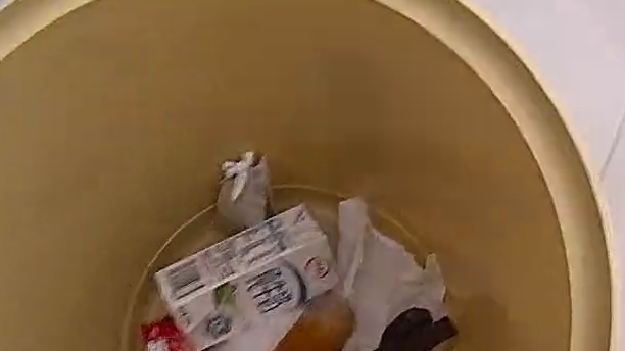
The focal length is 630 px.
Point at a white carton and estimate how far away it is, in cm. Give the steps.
Position in the image: (272, 265)
Edges: (171, 315), (329, 242)
Size in the image = sqrt((329 - 171)**2 + (315 - 242)**2) = 174 px
True size ~ 11.6 cm
Distance from the camera = focal length * true size / size in the image = 630 * 11.6 / 174 = 42.0 cm
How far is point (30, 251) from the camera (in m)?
0.332
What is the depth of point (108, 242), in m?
0.396
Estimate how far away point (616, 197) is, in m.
0.405
